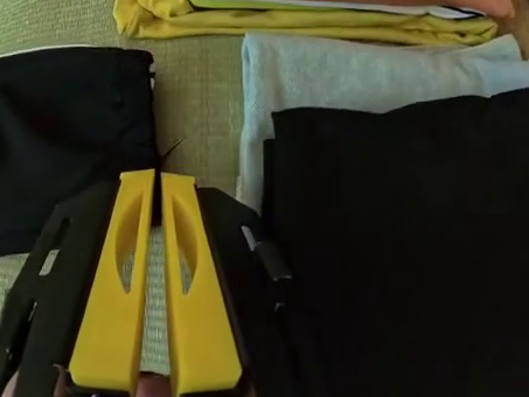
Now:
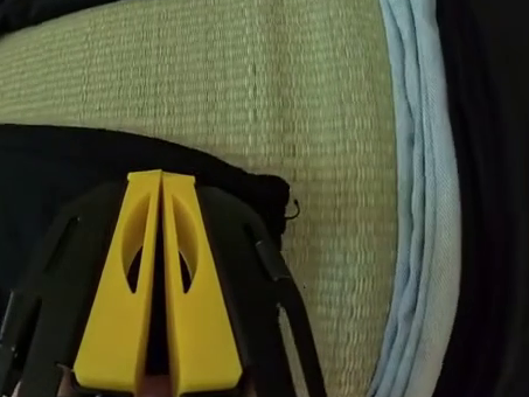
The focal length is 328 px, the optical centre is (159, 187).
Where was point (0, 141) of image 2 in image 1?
out of view
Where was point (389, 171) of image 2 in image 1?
out of view
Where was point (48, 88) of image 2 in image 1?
out of view
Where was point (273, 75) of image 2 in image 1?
hidden
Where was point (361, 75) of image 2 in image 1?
hidden
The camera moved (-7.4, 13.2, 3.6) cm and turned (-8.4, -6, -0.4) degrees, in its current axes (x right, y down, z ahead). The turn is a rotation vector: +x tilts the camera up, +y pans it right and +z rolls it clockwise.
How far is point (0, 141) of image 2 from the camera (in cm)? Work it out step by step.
Match in image 1: out of view, so can't triangulate
Depth ~ 23.5 cm
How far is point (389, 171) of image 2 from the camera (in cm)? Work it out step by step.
Match in image 1: out of view, so can't triangulate
Depth ~ 15.3 cm
